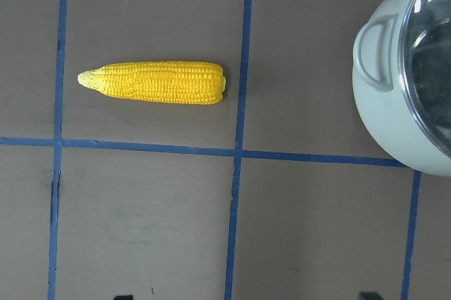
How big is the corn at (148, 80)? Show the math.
True size ≈ 18.4 cm
Opposite edges: (77, 78), (224, 84)
Size in the image = √((224 - 77)² + (84 - 78)²) = 147 px
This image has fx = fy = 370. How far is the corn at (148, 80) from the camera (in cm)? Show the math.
Depth = focal length · true size / size in the image = 370 · 18.4 / 147 = 46.3 cm
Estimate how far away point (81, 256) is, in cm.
49.4
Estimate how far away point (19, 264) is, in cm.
49.5
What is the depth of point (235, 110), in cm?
48.1
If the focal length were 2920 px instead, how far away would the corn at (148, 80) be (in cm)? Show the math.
Depth = focal length · true size / size in the image = 2920 · 18.4 / 147 = 365.5 cm
